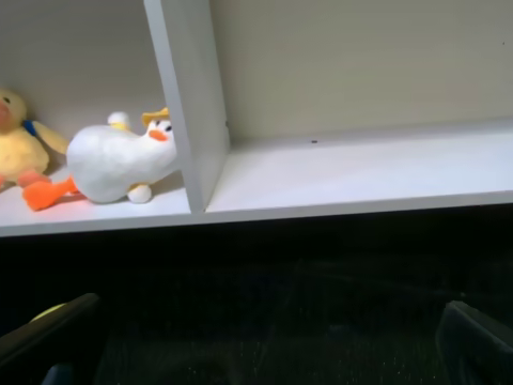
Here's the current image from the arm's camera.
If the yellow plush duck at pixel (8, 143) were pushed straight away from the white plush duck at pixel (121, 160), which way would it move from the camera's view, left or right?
left

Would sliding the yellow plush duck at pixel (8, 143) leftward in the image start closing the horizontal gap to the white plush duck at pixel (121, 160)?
no

